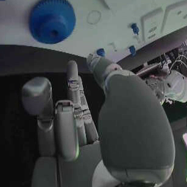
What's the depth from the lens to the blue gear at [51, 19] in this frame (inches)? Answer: 3 inches
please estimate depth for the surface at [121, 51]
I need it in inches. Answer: 10 inches
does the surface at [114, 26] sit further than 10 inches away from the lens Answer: nope
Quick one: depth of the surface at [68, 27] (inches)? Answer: 4 inches
